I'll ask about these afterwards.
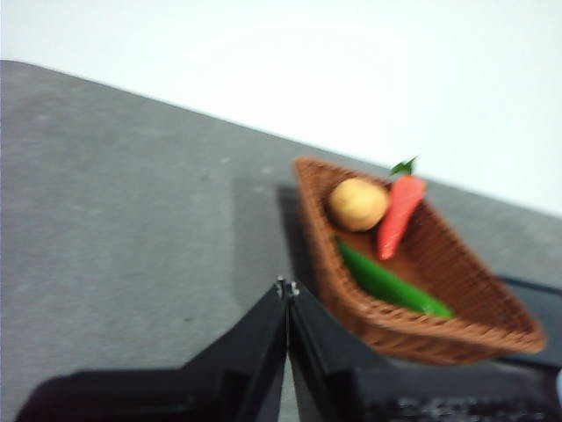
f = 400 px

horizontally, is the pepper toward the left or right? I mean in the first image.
right
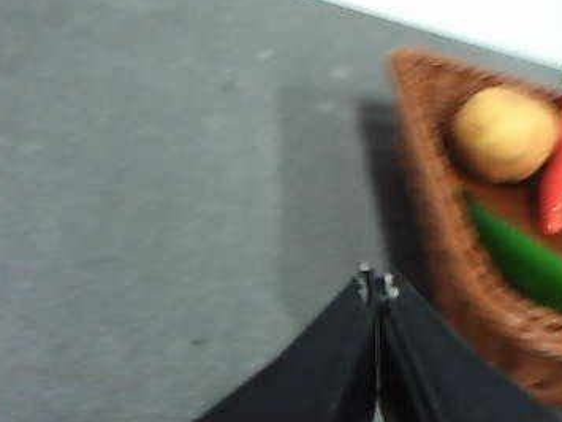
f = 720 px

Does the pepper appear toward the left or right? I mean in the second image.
right
